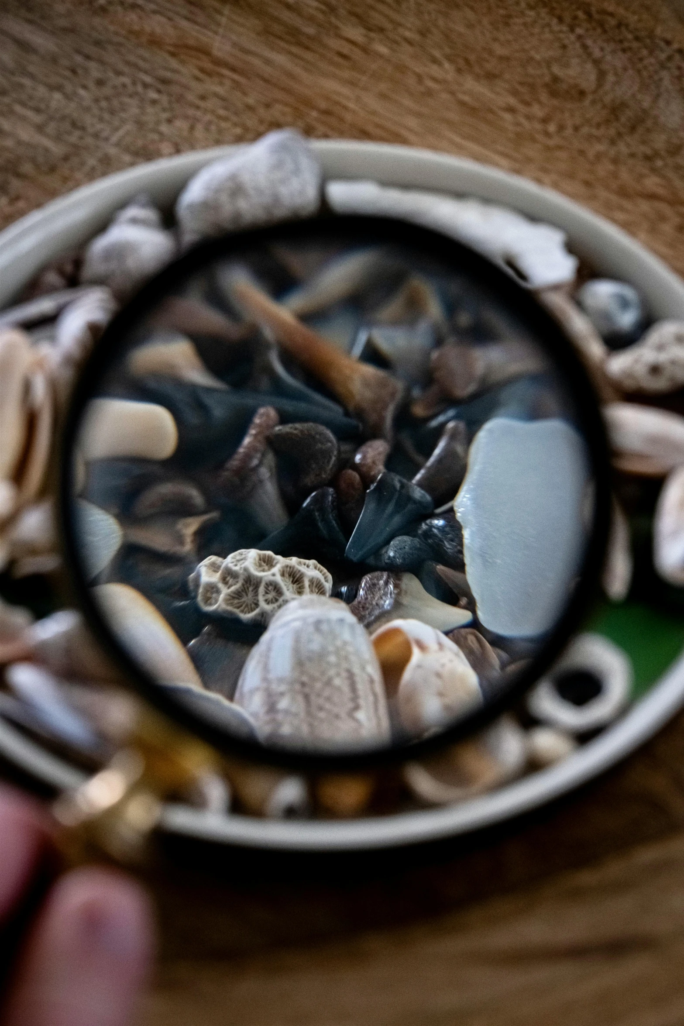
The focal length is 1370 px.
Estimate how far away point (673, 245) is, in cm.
18.1
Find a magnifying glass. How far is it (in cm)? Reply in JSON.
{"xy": [335, 491], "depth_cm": 18.0}
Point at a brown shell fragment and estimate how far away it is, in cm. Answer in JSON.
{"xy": [326, 360], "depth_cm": 17.8}
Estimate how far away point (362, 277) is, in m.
0.17
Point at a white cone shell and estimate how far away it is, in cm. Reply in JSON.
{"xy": [315, 680], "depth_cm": 15.7}
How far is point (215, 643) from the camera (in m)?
0.17
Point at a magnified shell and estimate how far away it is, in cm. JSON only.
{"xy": [523, 522], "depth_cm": 16.8}
